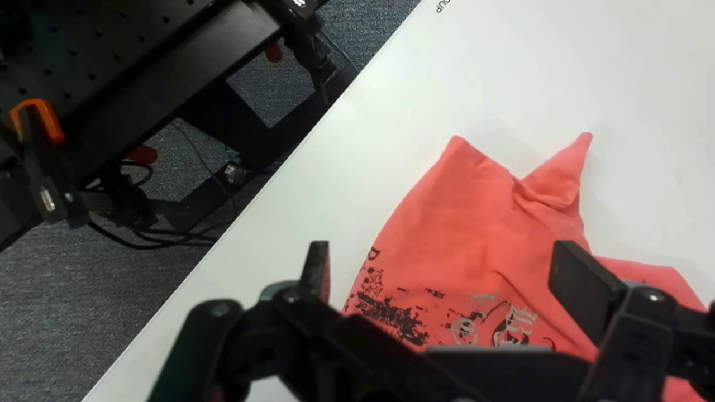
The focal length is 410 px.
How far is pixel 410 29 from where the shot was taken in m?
0.361

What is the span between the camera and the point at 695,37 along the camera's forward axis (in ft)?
1.204

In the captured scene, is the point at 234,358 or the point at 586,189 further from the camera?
the point at 586,189

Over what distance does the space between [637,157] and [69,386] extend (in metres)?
1.358

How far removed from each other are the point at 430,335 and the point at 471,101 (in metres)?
0.202

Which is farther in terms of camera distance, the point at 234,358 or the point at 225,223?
the point at 225,223

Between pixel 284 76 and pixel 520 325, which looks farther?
pixel 284 76

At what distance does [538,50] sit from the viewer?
0.363 m

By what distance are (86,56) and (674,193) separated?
0.515 metres

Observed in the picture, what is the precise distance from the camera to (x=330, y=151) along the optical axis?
0.358m

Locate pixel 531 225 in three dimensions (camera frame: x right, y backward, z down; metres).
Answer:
(0.137, -0.327, 0.019)

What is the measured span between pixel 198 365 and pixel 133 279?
1177mm

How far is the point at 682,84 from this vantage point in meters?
0.365

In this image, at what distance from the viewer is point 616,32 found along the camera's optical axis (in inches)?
14.38

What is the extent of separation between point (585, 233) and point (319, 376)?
0.335 metres

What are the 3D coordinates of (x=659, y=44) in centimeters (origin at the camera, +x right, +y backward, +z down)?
(26.8, -36.6, -14.1)

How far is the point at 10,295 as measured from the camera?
43.22 inches

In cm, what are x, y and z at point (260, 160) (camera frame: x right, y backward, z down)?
(-24.2, -100.3, -10.1)

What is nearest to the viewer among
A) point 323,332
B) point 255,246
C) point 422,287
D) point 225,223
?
point 323,332

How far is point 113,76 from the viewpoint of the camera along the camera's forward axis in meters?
0.337

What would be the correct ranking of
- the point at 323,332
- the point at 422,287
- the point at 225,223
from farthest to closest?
1. the point at 225,223
2. the point at 422,287
3. the point at 323,332

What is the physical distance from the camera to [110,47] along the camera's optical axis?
338 mm
